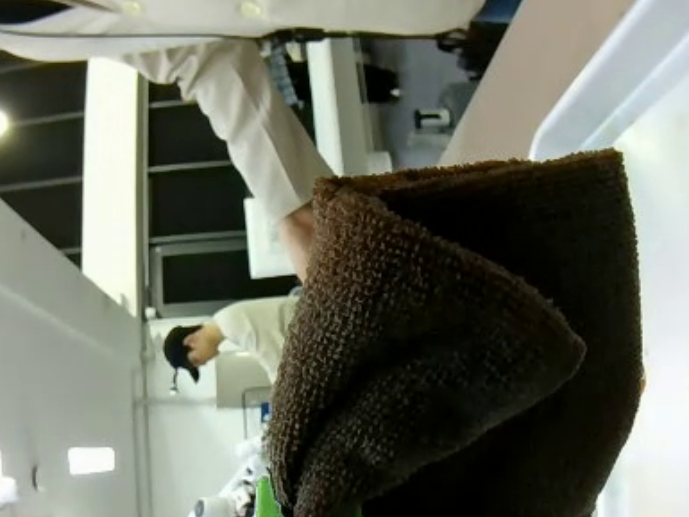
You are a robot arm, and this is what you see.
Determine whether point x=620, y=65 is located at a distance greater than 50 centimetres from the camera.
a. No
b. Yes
a. No
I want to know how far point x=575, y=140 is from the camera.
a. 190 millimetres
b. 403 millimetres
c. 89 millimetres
b. 403 millimetres
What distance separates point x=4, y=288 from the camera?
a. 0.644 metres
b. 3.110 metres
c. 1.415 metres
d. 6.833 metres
b. 3.110 metres
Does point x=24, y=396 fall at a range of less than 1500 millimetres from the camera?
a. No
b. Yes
a. No
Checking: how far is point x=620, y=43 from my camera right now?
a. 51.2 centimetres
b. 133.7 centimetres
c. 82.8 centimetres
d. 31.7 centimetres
d. 31.7 centimetres
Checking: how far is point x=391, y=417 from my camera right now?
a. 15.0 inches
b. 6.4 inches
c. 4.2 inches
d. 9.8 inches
c. 4.2 inches
